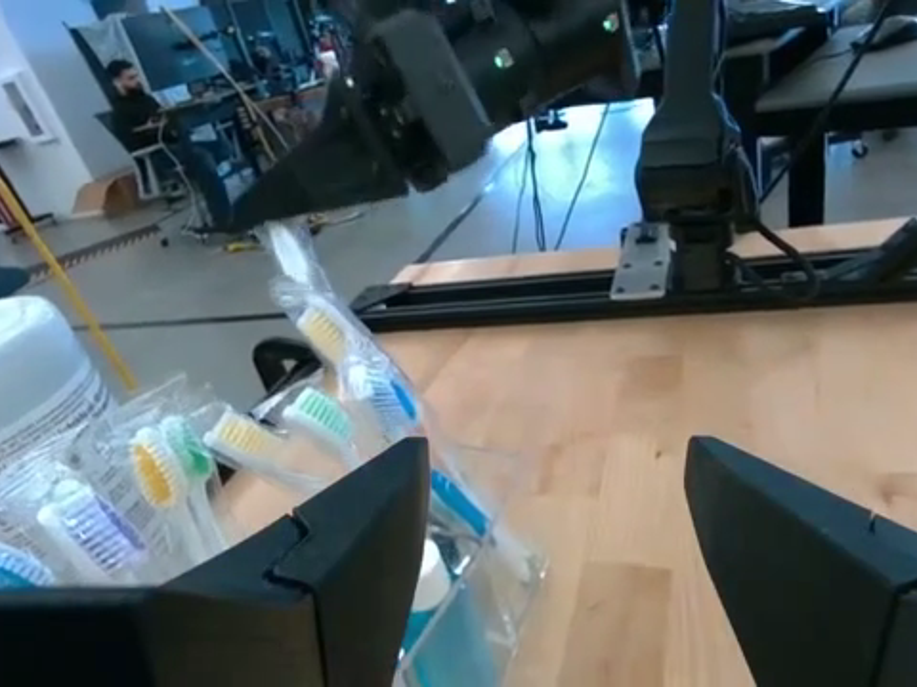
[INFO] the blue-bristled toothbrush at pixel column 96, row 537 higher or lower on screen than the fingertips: lower
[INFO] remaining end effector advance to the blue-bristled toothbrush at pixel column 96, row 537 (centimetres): 5.6
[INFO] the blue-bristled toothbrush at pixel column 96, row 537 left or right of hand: left
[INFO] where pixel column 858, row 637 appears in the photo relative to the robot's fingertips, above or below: below
